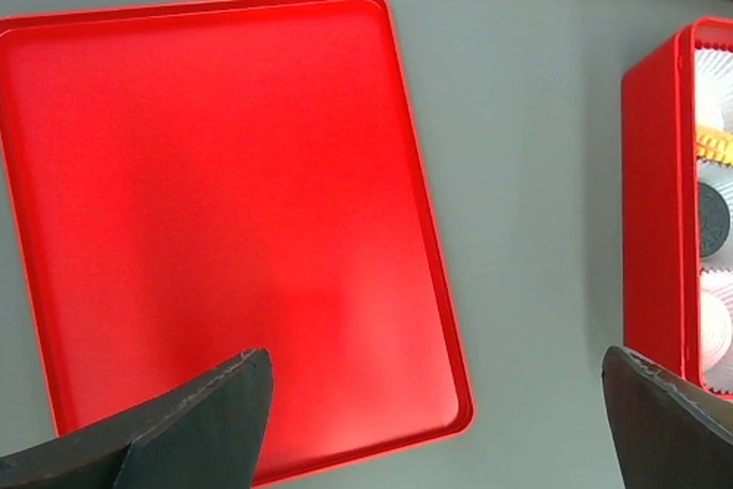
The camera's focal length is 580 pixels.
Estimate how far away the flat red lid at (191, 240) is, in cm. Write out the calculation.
Real size ≈ 20.3 cm
Edge pixels: (23, 273), (429, 194)
Apparent size = √((429 − 23)² + (273 − 194)²) = 414 px
Distance from the camera = focal length × real size / apparent size = 580 × 20.3 / 414 = 28.4 cm
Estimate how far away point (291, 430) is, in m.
0.297
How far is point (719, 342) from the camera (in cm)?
34.1
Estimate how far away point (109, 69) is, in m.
0.290
